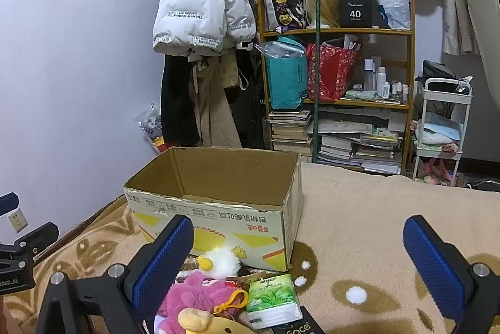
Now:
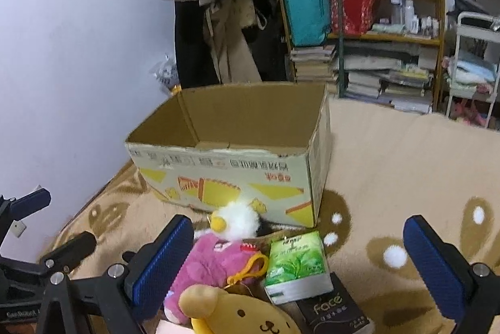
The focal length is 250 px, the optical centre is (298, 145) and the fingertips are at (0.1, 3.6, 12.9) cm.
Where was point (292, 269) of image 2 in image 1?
[269, 300]
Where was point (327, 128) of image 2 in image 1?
[299, 190]
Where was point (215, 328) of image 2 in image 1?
out of view
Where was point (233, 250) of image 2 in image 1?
[219, 286]
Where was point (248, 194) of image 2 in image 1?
[231, 241]
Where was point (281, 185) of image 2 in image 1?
[260, 235]
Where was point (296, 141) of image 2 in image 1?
[271, 200]
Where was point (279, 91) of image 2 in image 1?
[259, 156]
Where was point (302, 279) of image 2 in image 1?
[277, 308]
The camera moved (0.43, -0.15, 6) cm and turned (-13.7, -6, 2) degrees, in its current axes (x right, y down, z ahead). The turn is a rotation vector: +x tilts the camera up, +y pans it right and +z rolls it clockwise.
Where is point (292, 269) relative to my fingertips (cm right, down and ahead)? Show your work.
Match in image 1: (269, 300)
Lens distortion: too large to triangulate
Estimated depth: about 19.2 cm
Right of the camera: about -0.5 cm
Down from the camera: about 10.4 cm
Offset = (right, down, depth) - fingertips = (-0.5, 10.4, 19.2) - (0.1, 3.6, 12.9) = (-0.6, 6.8, 6.3) cm
Between the fingers? no
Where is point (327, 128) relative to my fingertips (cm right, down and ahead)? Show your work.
Match in image 1: (299, 190)
Lens distortion: small
Without the rotation = (299, 190) rotated by (13.7, 6, -2) degrees = (326, 129)
Shift in x = 326 - 327 = -1 px, too small to triangulate
Estimated depth: about 31.6 cm
Right of the camera = (x - centre x) * depth / focal length = (327 - 298) * 31.6 / 250 = 3.7 cm
Down from the camera = (y - centre y) * depth / focal length = (128 - 145) * 31.6 / 250 = -2.1 cm
Offset = (right, down, depth) - fingertips = (3.7, -2.1, 31.6) - (0.1, 3.6, 12.9) = (3.6, -5.7, 18.7) cm
Between the fingers? no
